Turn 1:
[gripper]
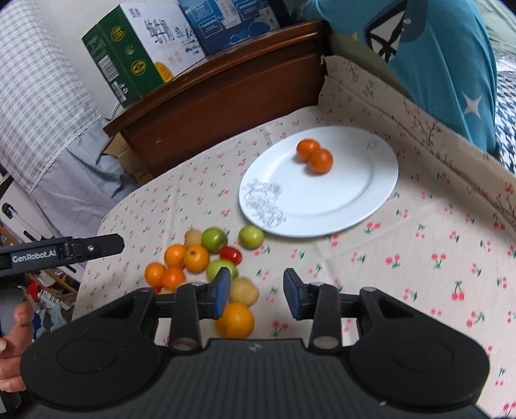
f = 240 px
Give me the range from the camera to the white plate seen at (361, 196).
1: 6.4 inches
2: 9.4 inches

2

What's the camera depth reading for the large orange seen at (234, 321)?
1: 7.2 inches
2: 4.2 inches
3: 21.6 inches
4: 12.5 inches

1

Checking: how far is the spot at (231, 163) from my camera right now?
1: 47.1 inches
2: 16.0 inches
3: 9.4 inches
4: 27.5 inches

2

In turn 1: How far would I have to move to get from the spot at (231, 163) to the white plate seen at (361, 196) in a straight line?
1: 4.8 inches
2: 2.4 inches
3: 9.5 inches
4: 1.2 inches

3

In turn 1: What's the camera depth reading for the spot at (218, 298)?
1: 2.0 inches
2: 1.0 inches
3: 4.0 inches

3

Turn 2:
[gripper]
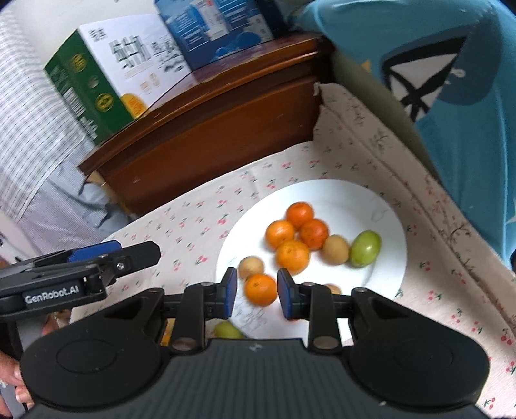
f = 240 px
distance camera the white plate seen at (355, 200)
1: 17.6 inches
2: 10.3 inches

2

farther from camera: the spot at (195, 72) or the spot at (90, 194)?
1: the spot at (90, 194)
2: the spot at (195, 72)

1

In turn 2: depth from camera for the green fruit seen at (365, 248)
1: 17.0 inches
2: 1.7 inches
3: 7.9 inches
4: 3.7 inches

3

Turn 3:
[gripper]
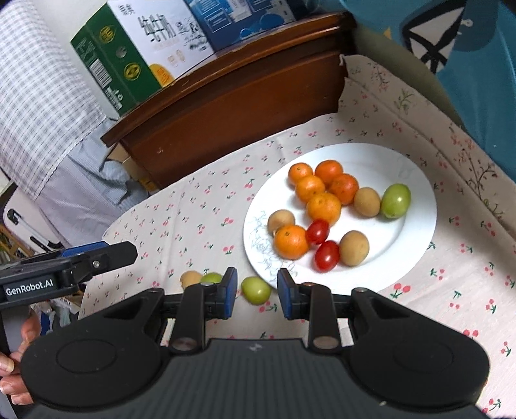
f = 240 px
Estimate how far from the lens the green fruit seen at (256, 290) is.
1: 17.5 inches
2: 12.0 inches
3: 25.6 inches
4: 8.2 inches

4

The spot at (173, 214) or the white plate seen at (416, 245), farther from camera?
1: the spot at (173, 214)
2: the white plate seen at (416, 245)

1

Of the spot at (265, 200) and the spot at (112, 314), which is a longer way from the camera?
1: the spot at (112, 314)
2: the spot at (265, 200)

2

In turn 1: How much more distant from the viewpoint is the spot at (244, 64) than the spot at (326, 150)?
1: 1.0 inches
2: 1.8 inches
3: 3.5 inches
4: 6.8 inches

3

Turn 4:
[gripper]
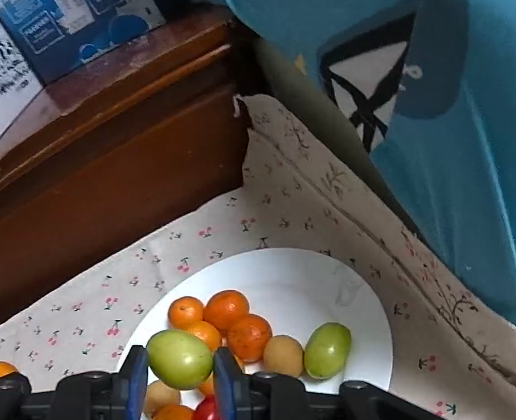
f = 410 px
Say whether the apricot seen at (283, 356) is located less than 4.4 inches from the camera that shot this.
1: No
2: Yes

1

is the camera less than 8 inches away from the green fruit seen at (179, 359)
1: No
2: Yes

2

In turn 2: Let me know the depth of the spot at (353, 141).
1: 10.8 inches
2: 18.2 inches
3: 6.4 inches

1

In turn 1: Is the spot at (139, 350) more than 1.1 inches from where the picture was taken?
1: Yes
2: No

1

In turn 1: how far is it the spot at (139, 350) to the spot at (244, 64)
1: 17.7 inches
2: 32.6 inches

1

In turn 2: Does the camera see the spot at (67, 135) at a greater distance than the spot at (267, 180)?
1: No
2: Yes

2

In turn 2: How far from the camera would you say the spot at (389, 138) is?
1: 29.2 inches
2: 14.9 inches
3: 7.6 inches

3

